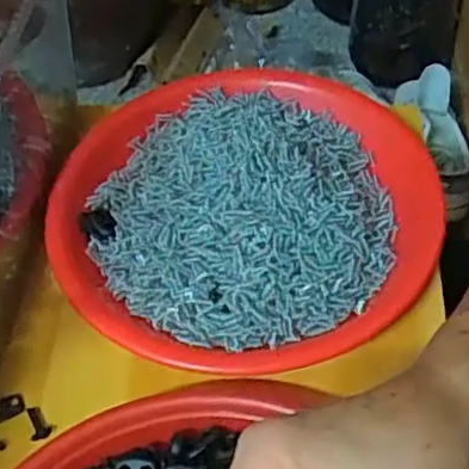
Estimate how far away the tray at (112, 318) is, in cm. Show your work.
Endpoints: (46, 221), (446, 221)
Physical size ~ 24.0 cm
Size in pixels = 446 - 46 = 400 px
Focal length ~ 750 px
Depth = focal length * physical size / size in pixels = 750 * 24.0 / 400 = 45.0 cm
